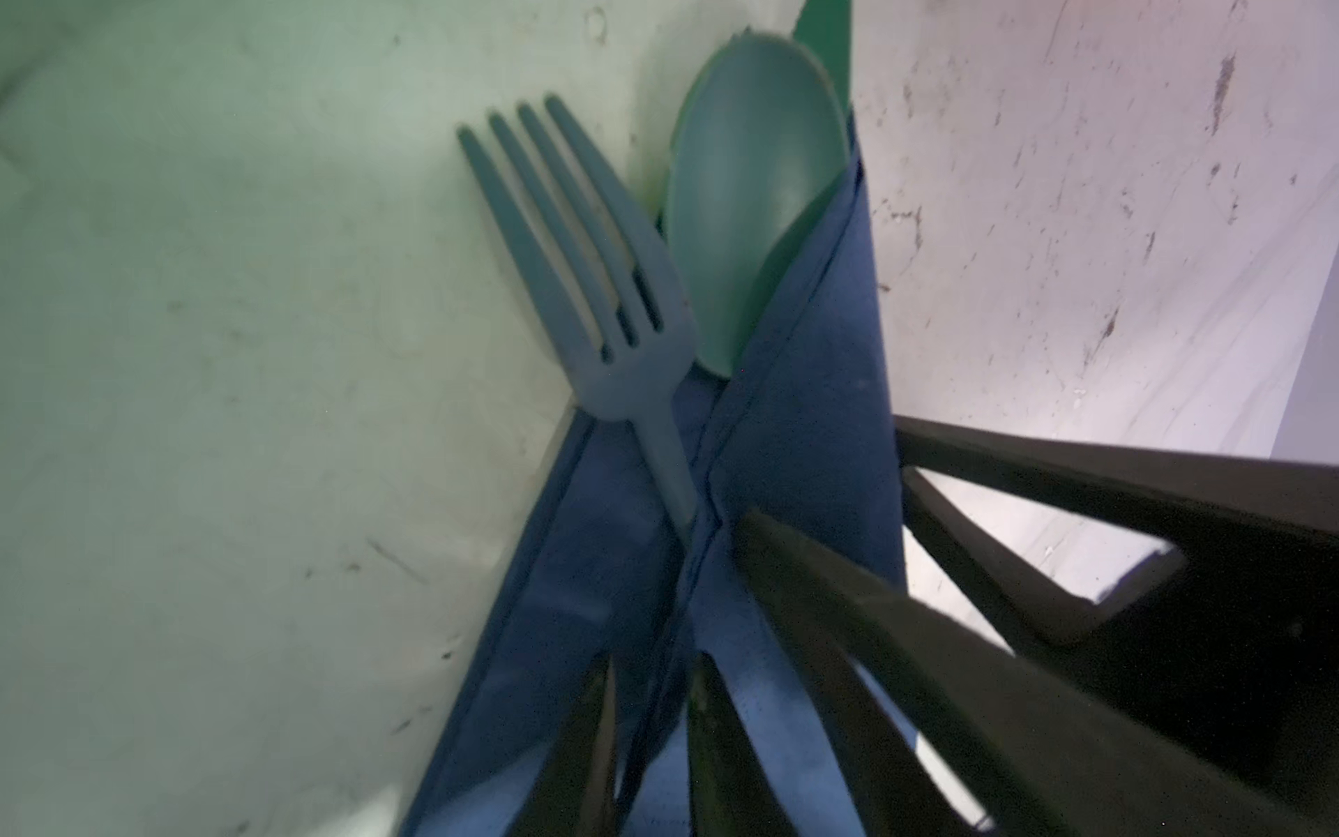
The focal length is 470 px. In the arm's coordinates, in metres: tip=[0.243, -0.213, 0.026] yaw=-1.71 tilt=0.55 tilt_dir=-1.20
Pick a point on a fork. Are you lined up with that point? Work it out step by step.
Fork: pixel (625, 376)
Going straight down, the gripper lands at: (633, 656)
Gap right in the image ≈ -0.006 m
Gap up in the image ≈ 0.060 m
Image right, in the arm's axes = (cos(yaw), sin(yaw)) = (cos(-1.71), sin(-1.71)) = (-0.139, -0.990)
Image up, in the arm's axes = (-sin(yaw), cos(yaw)) = (0.990, -0.139)
Move = gap right · image right + gap up · image up = -0.006 · (-0.139, -0.990) + 0.060 · (0.990, -0.139) = (0.060, -0.002) m
Target = tip + move = (0.243, -0.213) + (0.060, -0.002) = (0.303, -0.215) m
Length of the move = √(0.060² + (-0.002)²) = 0.060 m
Lined up (within 0.02 m)? 0.060 ≥ 0.02, so no
